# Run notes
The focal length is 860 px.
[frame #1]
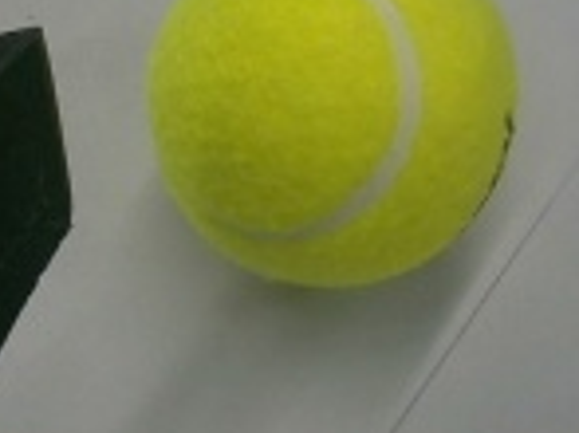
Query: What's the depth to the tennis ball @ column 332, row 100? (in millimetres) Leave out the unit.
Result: 124
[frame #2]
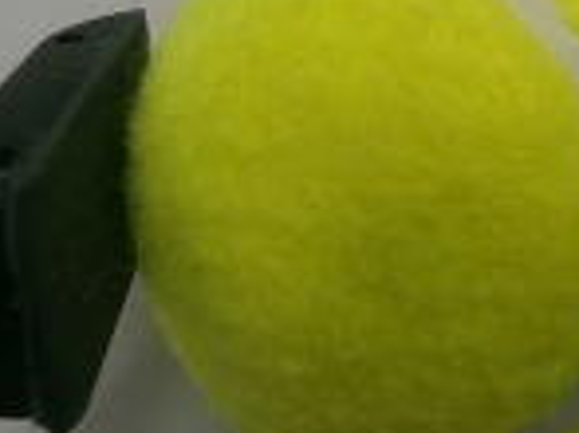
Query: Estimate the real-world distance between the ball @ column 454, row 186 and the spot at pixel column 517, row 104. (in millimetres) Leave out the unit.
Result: 9
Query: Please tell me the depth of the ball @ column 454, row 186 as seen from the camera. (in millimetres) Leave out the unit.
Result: 70
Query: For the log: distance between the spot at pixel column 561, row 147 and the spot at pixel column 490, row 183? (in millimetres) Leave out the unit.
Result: 7
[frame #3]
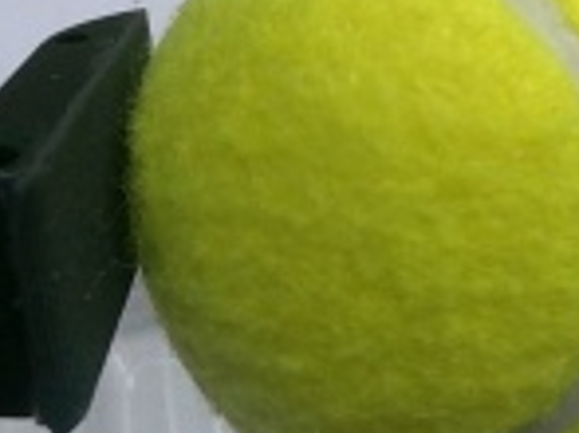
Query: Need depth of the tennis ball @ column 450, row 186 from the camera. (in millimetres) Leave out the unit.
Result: 72
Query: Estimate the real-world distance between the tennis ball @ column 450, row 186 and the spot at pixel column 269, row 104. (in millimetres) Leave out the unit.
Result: 18
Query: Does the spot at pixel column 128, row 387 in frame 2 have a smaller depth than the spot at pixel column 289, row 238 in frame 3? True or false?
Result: False.
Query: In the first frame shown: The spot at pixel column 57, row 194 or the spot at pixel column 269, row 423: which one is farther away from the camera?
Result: spot at pixel column 269, row 423
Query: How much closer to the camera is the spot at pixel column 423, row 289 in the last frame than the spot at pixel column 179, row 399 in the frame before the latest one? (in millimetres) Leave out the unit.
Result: 41
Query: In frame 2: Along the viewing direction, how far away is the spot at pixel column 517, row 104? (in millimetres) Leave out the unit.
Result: 69
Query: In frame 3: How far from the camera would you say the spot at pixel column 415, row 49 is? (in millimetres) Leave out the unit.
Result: 72
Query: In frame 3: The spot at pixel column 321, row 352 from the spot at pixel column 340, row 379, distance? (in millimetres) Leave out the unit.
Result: 3
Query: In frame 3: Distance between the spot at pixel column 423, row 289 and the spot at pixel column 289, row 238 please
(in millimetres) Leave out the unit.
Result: 13
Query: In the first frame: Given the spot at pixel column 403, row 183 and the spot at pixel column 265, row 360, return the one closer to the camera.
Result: spot at pixel column 403, row 183
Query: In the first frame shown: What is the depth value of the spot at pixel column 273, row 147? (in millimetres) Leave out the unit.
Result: 127
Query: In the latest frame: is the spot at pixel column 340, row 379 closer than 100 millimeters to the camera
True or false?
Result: True.
